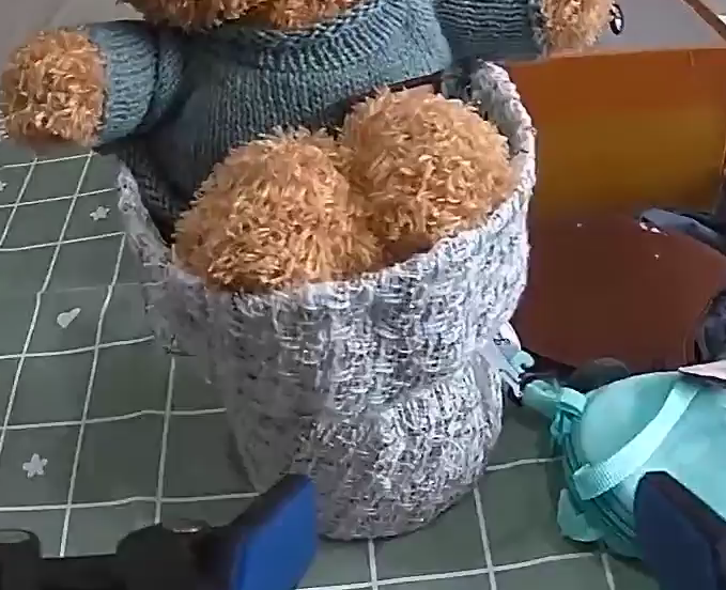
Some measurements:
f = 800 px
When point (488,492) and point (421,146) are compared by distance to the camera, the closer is point (421,146).
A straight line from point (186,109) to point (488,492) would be 0.197 meters long.
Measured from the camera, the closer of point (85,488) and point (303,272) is point (303,272).
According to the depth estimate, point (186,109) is 0.237 meters from the camera.
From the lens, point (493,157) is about 0.207 meters away.
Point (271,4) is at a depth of 0.220 meters.
